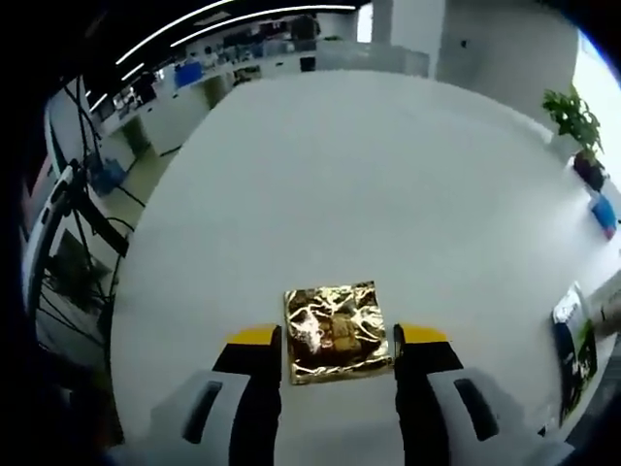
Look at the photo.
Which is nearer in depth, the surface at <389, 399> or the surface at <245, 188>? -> The surface at <389, 399>.
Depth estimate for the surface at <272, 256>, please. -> About 15.6 cm.
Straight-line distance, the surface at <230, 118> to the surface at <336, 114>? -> About 22.2 cm.
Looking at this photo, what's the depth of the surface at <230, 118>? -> About 33.8 cm.
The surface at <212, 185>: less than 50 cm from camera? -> Yes.
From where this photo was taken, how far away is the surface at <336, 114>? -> About 31.4 cm.
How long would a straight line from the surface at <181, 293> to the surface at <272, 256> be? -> About 8.8 cm.
